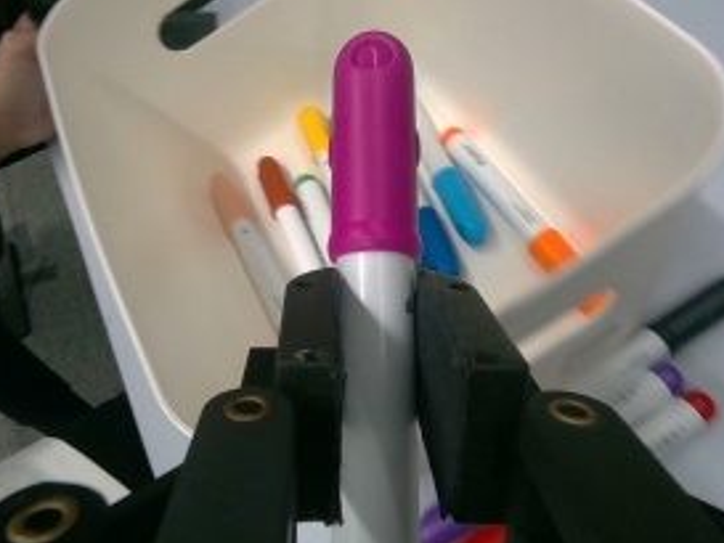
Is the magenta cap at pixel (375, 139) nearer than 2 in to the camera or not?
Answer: no
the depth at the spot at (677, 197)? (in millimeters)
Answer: about 142 mm
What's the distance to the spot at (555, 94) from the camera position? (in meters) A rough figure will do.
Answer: about 0.25 m
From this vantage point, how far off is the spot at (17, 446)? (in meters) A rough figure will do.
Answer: about 1.15 m
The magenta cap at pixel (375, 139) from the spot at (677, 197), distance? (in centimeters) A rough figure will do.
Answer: about 8 cm
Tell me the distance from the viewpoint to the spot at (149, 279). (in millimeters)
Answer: about 203 mm
